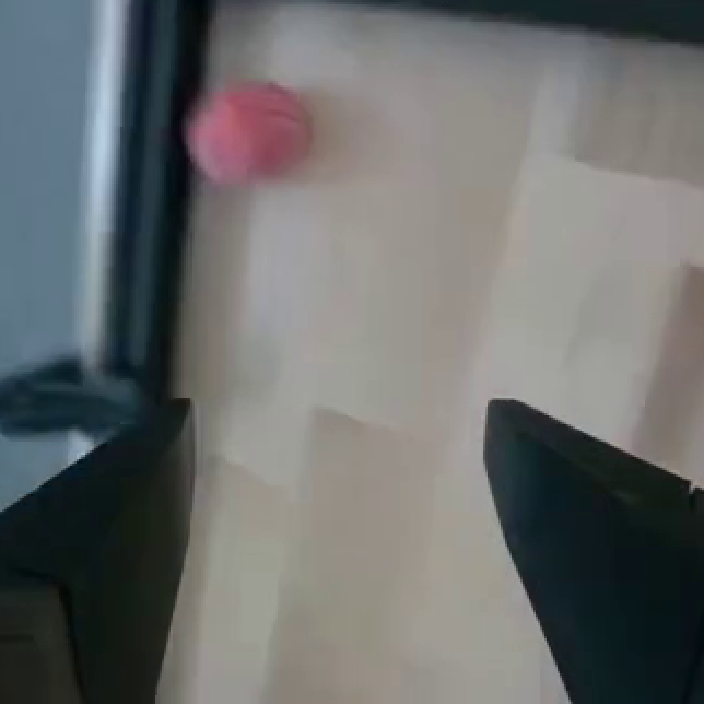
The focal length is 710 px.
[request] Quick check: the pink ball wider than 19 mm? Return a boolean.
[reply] true
